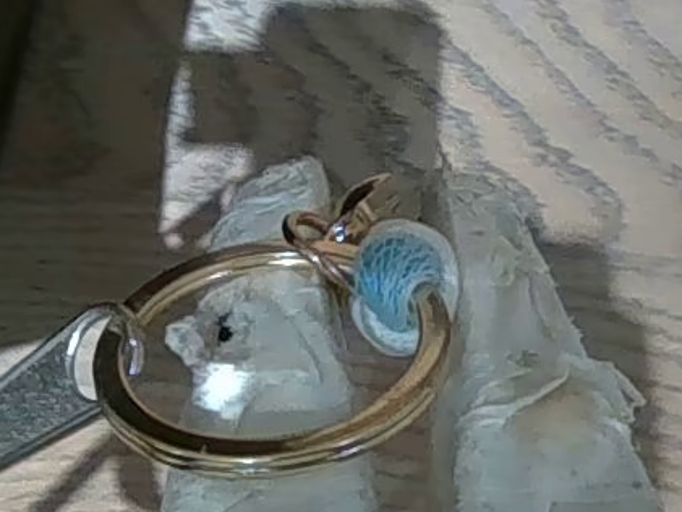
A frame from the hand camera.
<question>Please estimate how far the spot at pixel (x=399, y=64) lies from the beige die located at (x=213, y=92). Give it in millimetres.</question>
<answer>no beige die in view</answer>
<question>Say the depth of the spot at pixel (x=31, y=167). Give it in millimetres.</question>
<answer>256</answer>
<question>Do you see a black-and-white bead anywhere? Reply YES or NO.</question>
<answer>NO</answer>
